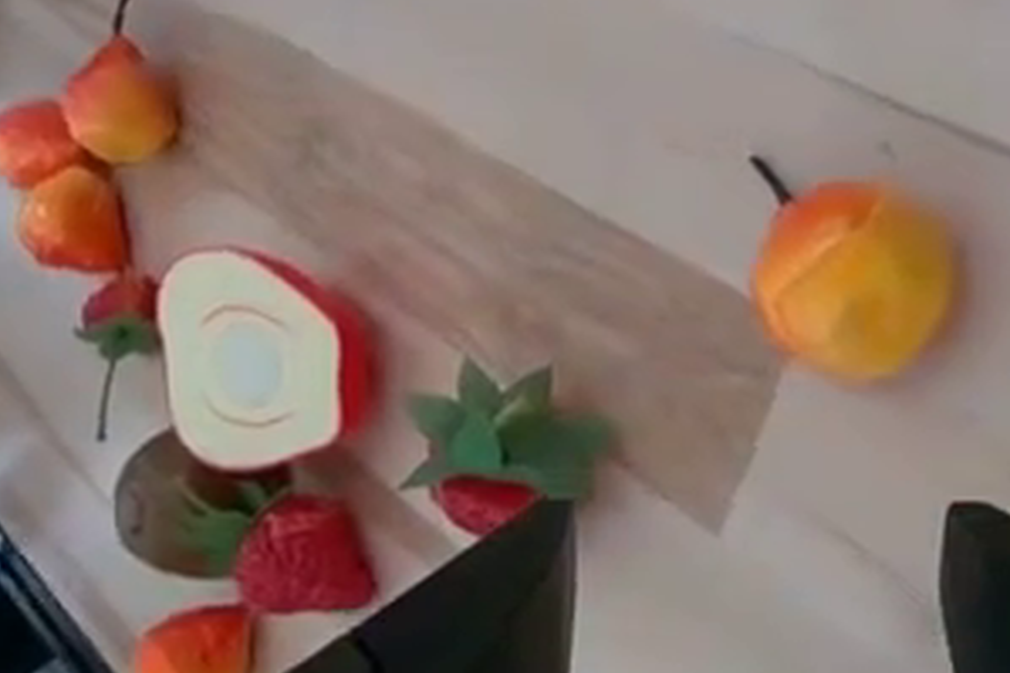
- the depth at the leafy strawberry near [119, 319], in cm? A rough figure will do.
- The leafy strawberry near [119, 319] is at a depth of 33 cm.
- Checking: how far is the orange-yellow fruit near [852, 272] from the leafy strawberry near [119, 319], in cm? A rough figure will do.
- Between the orange-yellow fruit near [852, 272] and the leafy strawberry near [119, 319], the distance is 25 cm.
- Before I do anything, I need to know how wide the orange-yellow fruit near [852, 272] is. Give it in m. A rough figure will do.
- Side to side, the width of the orange-yellow fruit near [852, 272] is about 0.03 m.
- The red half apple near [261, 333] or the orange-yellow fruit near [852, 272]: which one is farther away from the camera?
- For the red half apple near [261, 333] versus the orange-yellow fruit near [852, 272], the deeper object is the red half apple.
